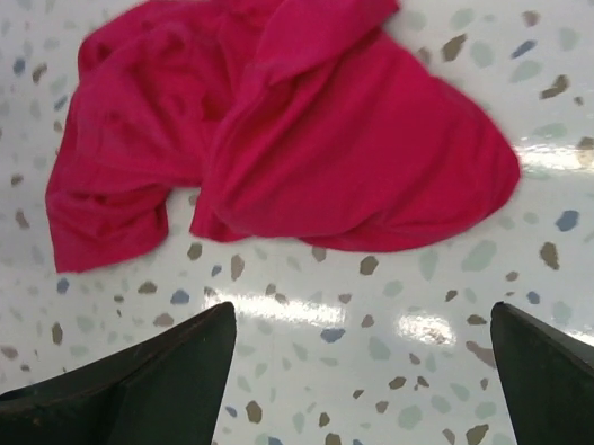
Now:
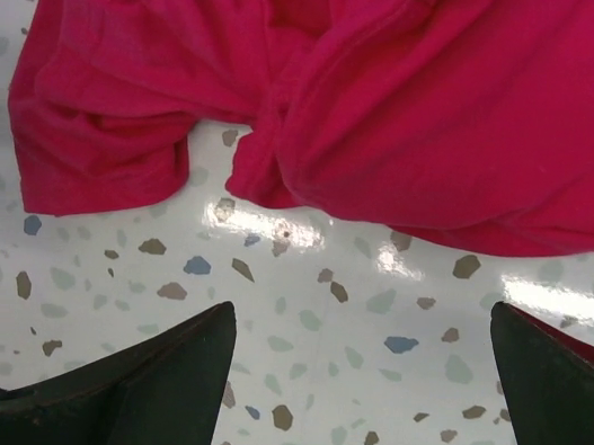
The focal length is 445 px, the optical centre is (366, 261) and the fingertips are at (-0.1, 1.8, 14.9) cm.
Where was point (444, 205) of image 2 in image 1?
[329, 216]
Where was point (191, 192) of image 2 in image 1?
[171, 242]
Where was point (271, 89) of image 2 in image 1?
[206, 159]
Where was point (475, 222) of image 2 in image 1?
[354, 225]
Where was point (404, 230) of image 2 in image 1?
[313, 242]
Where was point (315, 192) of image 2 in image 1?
[236, 217]
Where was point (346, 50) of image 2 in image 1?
[239, 125]
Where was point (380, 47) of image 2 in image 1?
[260, 120]
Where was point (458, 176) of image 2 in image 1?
[333, 194]
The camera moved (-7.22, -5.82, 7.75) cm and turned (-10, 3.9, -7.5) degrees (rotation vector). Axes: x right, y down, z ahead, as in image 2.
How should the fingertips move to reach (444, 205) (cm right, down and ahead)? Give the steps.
Match in image 1: (329, 216)
Lens distortion: small
Corrected for the turn = (329, 216) rotated by (10, -3.9, 7.5) degrees = (308, 128)
Shift in x = 308 - 444 = -136 px
Pixels from centre = 308 - 366 = -58 px
Depth = (focal length · move right - pixels from centre · move ahead) / shift = (445 · (-7.22) - (-58) · 7.75) / (-136) = (-3212.9 - (-449.5)) / (-136) = -2763.4 / (-136) = 20.3 cm
Right of the camera = (x - centre x) · depth / focal length = (444 - 366) · 20.3 / 445 = 3.6 cm
Down from the camera = (y - centre y) · depth / focal length = (205 - 261) · 20.3 / 445 = -2.6 cm
Offset = (right, down, depth) - fingertips = (3.6, -2.6, 20.3) - (-0.1, 1.8, 14.9) = (3.7, -4.4, 5.4) cm
Between the fingers? no
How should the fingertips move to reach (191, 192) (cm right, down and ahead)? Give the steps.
Match in image 1: (171, 242)
Lens distortion: small
Corrected for the turn = (171, 242) rotated by (10, -3.9, 7.5) degrees = (137, 132)
Shift in y = 132 - 192 = -60 px
Pixels from centre = 132 - 261 = -129 px
Depth = (focal length · move down - pixels from centre · move ahead) / shift = (445 · (-5.82) - (-129) · 7.75) / (-60) = (-2589.9 - (-999.75)) / (-60) = -1590.15 / (-60) = 26.5 cm
Right of the camera = (x - centre x) · depth / focal length = (191 - 366) · 26.5 / 445 = -10.4 cm
Down from the camera = (y - centre y) · depth / focal length = (192 - 261) · 26.5 / 445 = -4.1 cm
Offset = (right, down, depth) - fingertips = (-10.4, -4.1, 26.5) - (-0.1, 1.8, 14.9) = (-10.3, -5.9, 11.6) cm
Between the fingers? no
